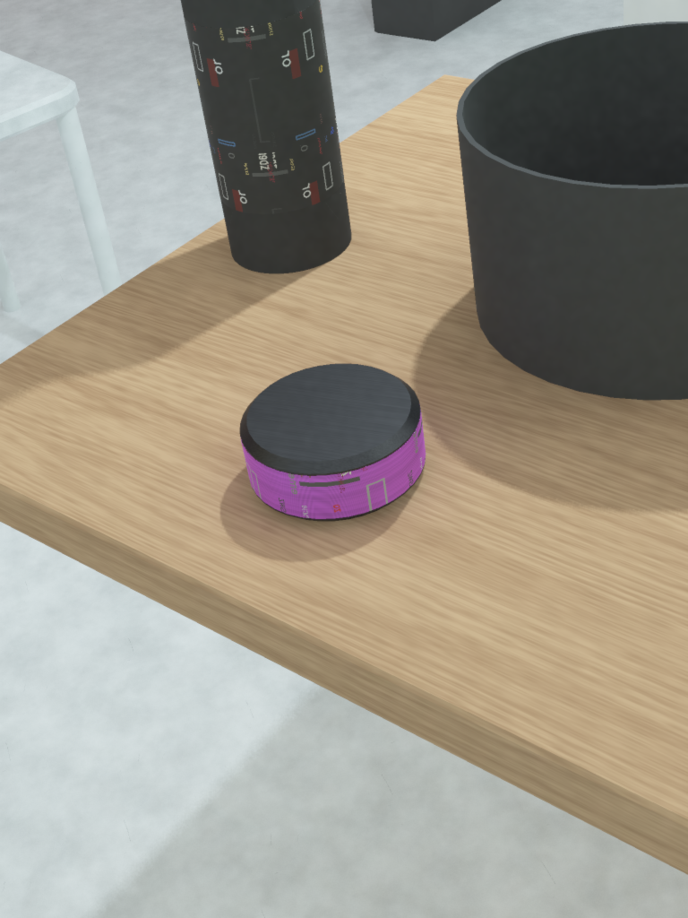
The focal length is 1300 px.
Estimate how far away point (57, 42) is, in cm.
315.4
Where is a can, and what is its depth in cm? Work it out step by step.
Location: (333, 442)
Edges: (244, 455), (422, 429)
Span in pixels = √((422 - 244)² + (455 - 429)²) = 180 px
Real span ≈ 8.2 cm
Depth = focal length × real span / span in pixels = 1300 × 8.2 / 180 = 59.2 cm
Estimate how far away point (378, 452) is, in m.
0.577
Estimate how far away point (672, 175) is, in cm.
76.5
